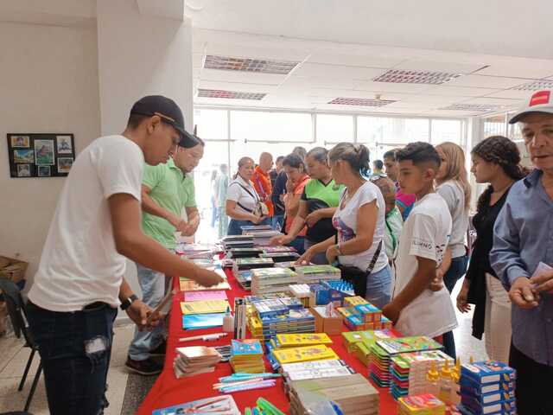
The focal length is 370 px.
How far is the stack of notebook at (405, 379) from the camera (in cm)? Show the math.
Edge pixels: (389, 383), (453, 360)
Actual size ≈ 19.2 cm
Apparent size = √((453 − 389)² + (383 − 360)²) = 68 px
Depth = focal length × actual size / apparent size = 370 × 19.2 / 68 = 104.5 cm
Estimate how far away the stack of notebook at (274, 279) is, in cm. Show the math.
Edge pixels: (250, 283), (298, 278)
Actual size ≈ 24.5 cm
Apparent size = √((298 − 250)² + (283 − 278)²) = 48 px
Depth = focal length × actual size / apparent size = 370 × 24.5 / 48 = 188.9 cm
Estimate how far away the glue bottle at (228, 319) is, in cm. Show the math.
Edge pixels: (229, 306), (228, 332)
Actual size ≈ 10.8 cm
Apparent size = √((229 − 228)² + (332 − 306)²) = 26 px
Depth = focal length × actual size / apparent size = 370 × 10.8 / 26 = 153.7 cm
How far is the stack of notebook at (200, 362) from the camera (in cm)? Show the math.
Edge pixels: (173, 364), (221, 355)
Actual size ≈ 15.9 cm
Apparent size = √((221 − 173)² + (364 − 355)²) = 49 px
Depth = focal length × actual size / apparent size = 370 × 15.9 / 49 = 120.1 cm
